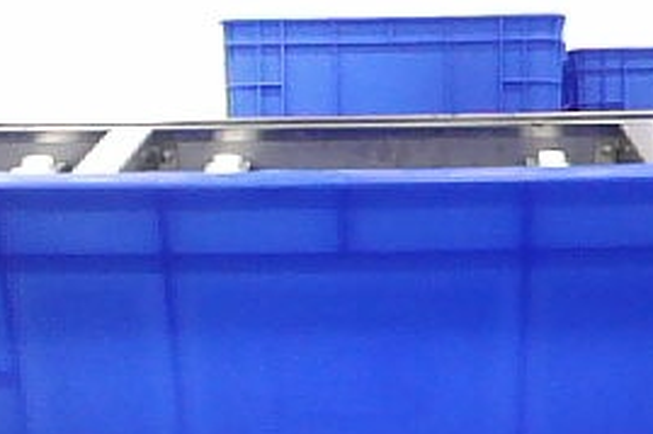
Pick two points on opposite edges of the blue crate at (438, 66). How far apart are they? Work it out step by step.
Actual size: about 42.6 cm
Edges: (227, 69), (562, 63)
Apparent size = sqrt((562 - 227)^2 + (69 - 63)^2) = 335 px
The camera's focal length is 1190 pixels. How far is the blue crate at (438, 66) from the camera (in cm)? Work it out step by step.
Distance = focal length * actual size / apparent size = 1190 * 42.6 / 335 = 151.3 cm
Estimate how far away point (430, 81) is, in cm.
152.2
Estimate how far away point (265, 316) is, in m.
0.47
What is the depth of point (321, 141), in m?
1.15
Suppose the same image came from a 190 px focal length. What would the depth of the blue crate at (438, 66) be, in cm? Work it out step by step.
Distance = focal length * actual size / apparent size = 190 * 42.6 / 335 = 24.2 cm
